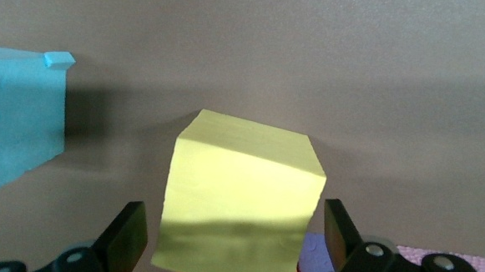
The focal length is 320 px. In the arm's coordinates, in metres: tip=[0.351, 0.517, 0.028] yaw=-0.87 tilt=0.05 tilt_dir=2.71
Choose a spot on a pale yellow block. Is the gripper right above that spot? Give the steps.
Pale yellow block: pixel (239, 202)
Going straight down, the gripper lands at: (236, 207)
Error right in the image ~ 0.005 m
Error up in the image ~ 0.018 m
Image right, in the arm's axes = (cos(yaw), sin(yaw)) = (cos(-0.87), sin(-0.87)) = (0.645, -0.764)
Image up, in the arm's axes = (-sin(yaw), cos(yaw)) = (0.764, 0.645)
Move = error right * image right + error up * image up = 0.005 * (0.645, -0.764) + 0.018 * (0.764, 0.645) = (0.017, 0.008) m
Target = tip + move = (0.351, 0.517) + (0.017, 0.008) = (0.368, 0.525) m
Length of the move = sqrt(0.017**2 + 0.008**2) = 0.019 m
Lined up (within 0.02 m)? 0.019 < 0.02, so yes
